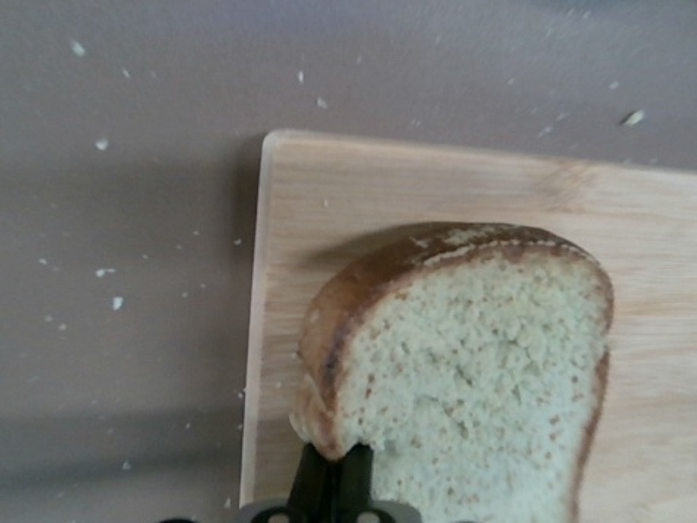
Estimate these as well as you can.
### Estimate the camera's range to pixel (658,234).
20 centimeters

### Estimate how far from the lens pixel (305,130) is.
17 centimeters

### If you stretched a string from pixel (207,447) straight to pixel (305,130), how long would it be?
11 centimeters

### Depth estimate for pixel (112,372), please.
17 centimeters

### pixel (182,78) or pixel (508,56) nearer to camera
Pixel (182,78)

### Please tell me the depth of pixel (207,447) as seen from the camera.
19 centimeters

